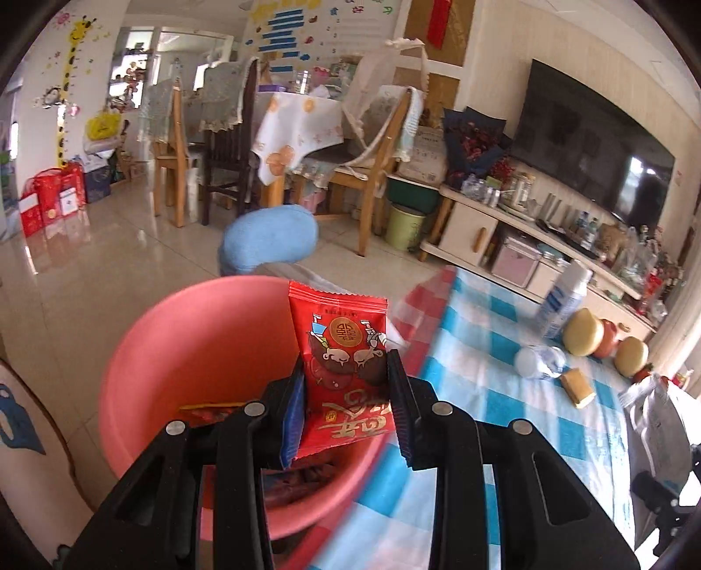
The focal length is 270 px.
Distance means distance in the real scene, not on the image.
The estimated distance from the point at (488, 455) to the point at (274, 397) is 7.2 centimeters.
The estimated depth of the point at (326, 120) from the camera is 106.1 centimeters.
Measured from the camera, the point at (185, 159) is 116.0 centimeters away.
As the crow flies, the point at (185, 159) to the point at (553, 136) is 208.5 centimeters.
Between the point at (202, 220) and the point at (488, 455), the one closer to the camera is the point at (488, 455).
